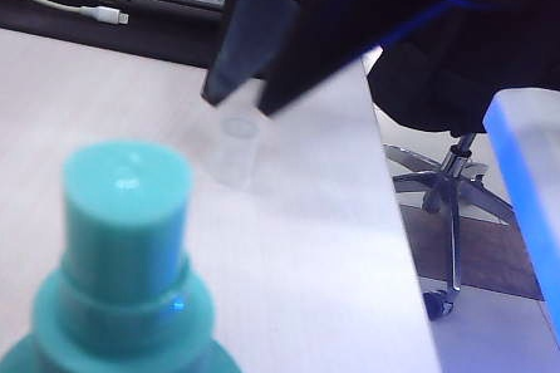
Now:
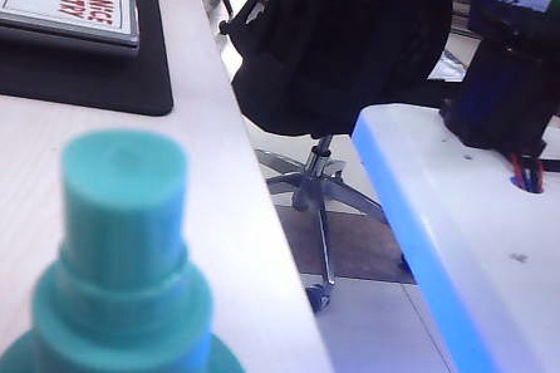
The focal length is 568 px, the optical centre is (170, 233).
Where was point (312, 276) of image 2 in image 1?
[435, 282]
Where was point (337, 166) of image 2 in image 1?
[477, 169]
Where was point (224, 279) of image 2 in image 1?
[328, 218]
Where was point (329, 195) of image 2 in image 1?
[466, 199]
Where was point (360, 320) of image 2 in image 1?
[484, 332]
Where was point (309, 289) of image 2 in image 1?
[430, 294]
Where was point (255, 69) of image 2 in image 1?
[394, 59]
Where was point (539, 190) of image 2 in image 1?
out of view
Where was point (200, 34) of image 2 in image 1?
hidden
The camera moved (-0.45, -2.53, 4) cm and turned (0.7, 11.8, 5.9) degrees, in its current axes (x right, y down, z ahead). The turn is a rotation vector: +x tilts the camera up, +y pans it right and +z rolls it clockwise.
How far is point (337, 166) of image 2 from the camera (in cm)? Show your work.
Same point in image 1: (477, 169)
Lens distortion: small
Corrected for the turn = (477, 169) rotated by (-0.7, -11.8, -5.9) degrees = (332, 158)
Parallax in y = 158 - 166 = -8 px, too small to triangulate
Depth by eye: about 153.1 cm
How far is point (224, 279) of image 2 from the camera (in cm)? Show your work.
Same point in image 1: (328, 218)
Lens distortion: small
Corrected for the turn = (328, 218) rotated by (-0.7, -11.8, -5.9) degrees = (205, 216)
Parallax in y = 216 - 279 = -63 px
Pixels from centre = 216 - 233 = -17 px
Depth = (focal length * move down - pixels from centre * move ahead) / parallax = (568 * (-2.53) - (-17) * 4) / (-63) = (-1437.04 - (-68)) / (-63) = -1369.04 / (-63) = 21.7 cm
